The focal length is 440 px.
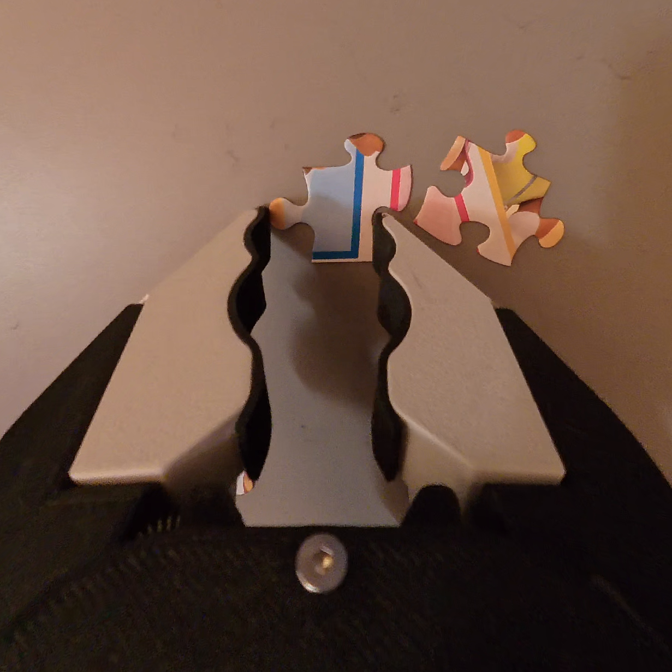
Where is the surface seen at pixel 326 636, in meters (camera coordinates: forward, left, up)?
(0.051, 0.001, -0.029)

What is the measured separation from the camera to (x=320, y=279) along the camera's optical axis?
15.7 cm

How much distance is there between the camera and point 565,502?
0.215 ft

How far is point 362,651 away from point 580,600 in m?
0.024

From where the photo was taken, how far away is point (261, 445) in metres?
0.081

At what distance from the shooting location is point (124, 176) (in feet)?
0.462

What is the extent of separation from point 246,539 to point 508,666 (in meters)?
0.030

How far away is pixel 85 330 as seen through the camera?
15.9 centimetres

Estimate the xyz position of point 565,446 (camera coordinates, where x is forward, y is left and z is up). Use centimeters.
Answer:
(7.1, -3.5, -1.6)

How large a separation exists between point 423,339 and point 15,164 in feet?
0.480

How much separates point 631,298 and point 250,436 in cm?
15.6

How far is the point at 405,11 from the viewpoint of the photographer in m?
0.126

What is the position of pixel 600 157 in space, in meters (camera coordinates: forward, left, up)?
(0.145, -0.092, 0.063)

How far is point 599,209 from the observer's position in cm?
15.2

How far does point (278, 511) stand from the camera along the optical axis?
19.1 centimetres

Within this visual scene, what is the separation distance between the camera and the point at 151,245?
15.0 cm
